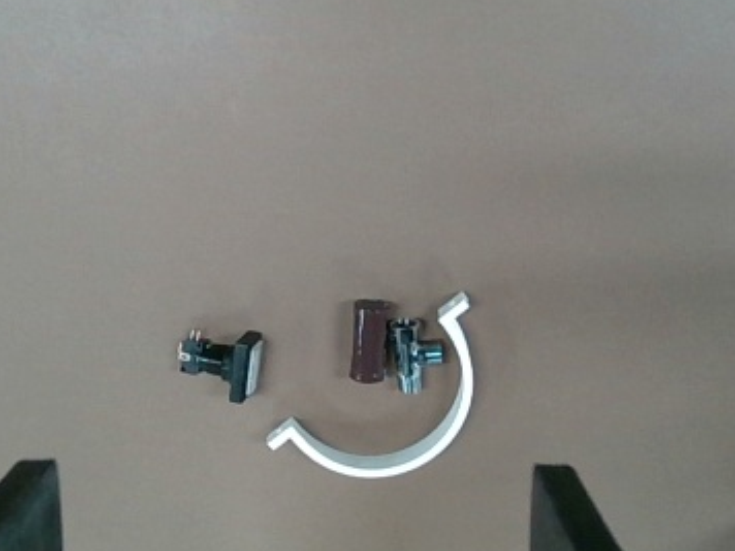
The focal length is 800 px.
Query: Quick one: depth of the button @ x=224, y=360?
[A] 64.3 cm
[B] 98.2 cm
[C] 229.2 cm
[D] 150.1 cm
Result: A
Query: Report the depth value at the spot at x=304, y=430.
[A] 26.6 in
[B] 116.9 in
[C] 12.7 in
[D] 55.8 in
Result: A
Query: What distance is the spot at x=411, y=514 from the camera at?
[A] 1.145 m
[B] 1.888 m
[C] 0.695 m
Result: C
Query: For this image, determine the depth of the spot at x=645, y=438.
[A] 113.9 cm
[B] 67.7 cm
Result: B
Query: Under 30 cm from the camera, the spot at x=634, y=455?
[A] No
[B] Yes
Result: A
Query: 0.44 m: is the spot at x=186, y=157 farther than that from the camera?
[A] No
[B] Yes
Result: B
